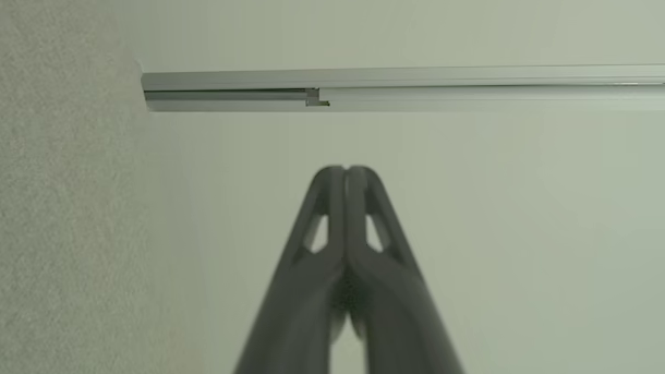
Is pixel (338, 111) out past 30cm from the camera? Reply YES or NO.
YES
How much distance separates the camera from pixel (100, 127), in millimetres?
Looks like 343mm.
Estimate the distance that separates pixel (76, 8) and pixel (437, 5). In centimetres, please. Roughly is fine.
Roughly 50cm.
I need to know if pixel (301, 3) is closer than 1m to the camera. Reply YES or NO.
YES
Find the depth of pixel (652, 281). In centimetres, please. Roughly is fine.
Pixel (652, 281) sits about 96cm away.
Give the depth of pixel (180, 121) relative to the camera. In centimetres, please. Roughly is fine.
82cm from the camera.
